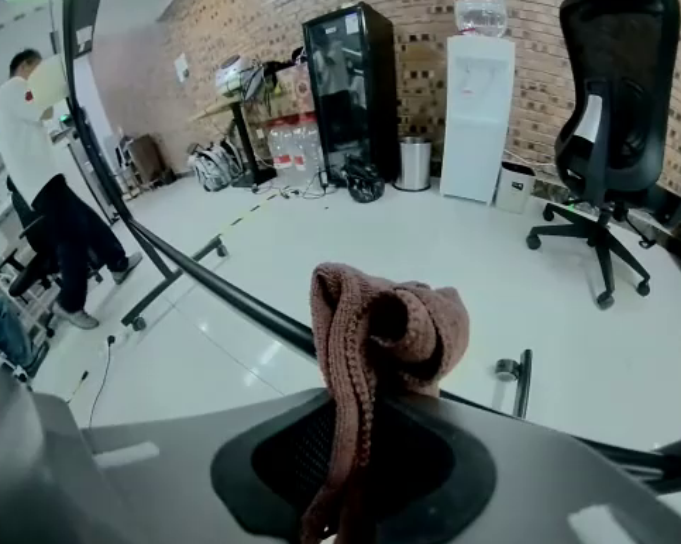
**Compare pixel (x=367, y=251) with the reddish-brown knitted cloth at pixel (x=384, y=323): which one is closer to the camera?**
the reddish-brown knitted cloth at pixel (x=384, y=323)

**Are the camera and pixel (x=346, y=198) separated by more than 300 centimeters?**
no

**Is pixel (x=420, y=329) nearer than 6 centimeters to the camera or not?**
no

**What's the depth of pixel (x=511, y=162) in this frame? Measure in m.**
0.928 meters

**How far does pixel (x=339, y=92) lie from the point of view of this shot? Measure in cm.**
97.0 centimeters

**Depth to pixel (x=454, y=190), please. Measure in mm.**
1050 millimeters

